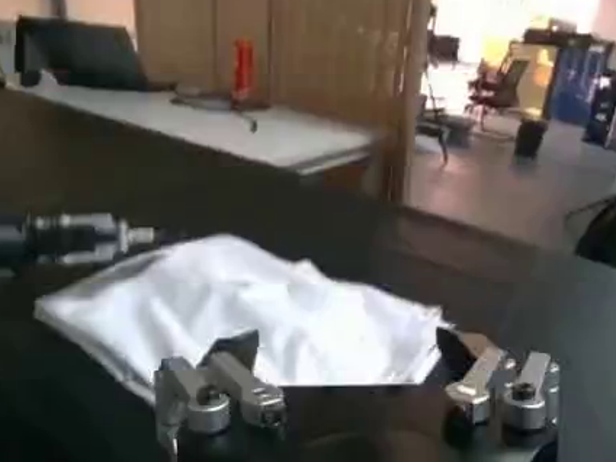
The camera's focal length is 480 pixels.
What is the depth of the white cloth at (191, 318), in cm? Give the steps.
Real size: about 32.2 cm
Endpoints: (54, 328), (413, 302)
Apparent size = sqrt((413 - 54)^2 + (328 - 302)^2) = 360 px
Depth = focal length * real size / apparent size = 480 * 32.2 / 360 = 42.9 cm
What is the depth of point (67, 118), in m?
1.177
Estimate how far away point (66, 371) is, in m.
0.364
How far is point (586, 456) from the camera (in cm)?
32.9
